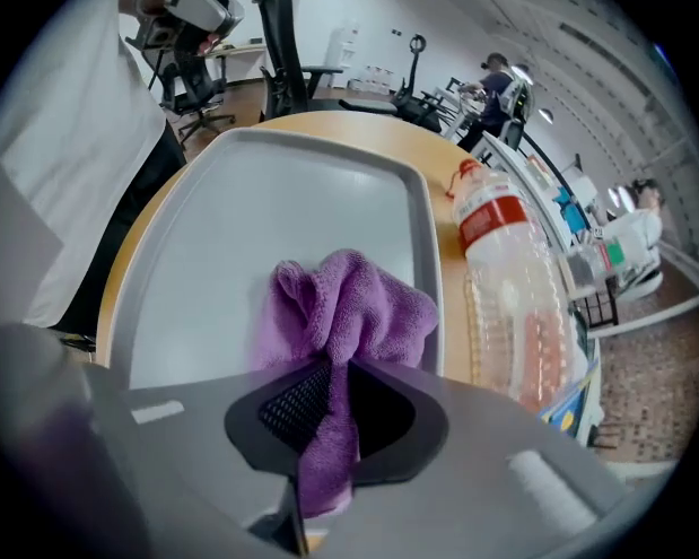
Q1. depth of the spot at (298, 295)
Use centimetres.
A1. 11.5

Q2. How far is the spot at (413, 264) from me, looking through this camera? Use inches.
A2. 6.0

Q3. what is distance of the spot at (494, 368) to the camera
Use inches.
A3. 5.1

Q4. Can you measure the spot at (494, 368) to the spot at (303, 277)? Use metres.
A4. 0.199

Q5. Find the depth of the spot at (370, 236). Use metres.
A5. 0.156

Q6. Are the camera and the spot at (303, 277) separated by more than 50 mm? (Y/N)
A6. Y

